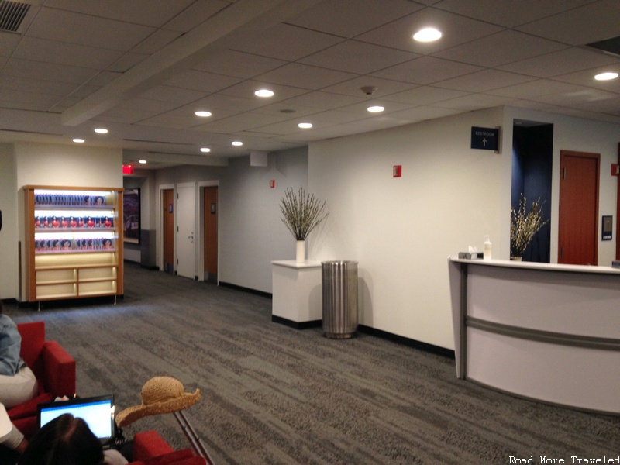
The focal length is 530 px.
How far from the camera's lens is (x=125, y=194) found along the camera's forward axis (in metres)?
14.6

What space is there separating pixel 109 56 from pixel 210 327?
4.03 m

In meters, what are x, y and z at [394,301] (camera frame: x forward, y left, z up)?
(6.18, -0.98, -0.79)

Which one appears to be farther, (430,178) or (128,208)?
(128,208)

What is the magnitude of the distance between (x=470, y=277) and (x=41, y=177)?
22.1ft

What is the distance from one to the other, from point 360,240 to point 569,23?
409cm

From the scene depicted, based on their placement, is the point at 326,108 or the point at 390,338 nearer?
the point at 326,108

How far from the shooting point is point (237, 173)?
10102mm

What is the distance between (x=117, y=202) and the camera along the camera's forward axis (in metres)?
8.73

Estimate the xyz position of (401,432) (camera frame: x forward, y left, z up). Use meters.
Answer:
(3.65, -0.62, -1.37)

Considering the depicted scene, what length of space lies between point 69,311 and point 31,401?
5125 millimetres

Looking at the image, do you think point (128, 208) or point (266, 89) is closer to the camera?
point (266, 89)

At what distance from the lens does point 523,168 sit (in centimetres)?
591

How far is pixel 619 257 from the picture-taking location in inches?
248

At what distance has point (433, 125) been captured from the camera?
5.70 m

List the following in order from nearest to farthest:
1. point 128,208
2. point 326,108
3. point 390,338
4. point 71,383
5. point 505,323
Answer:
point 71,383, point 505,323, point 326,108, point 390,338, point 128,208

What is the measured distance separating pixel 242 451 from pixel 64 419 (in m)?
2.28

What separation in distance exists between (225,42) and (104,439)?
7.17 ft

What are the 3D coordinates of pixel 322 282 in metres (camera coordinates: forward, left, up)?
(6.82, -0.15, -0.64)

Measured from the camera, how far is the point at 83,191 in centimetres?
849

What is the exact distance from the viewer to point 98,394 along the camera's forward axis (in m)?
4.35

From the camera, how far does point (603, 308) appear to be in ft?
12.6

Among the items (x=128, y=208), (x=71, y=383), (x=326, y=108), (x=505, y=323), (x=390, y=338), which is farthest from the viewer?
(x=128, y=208)
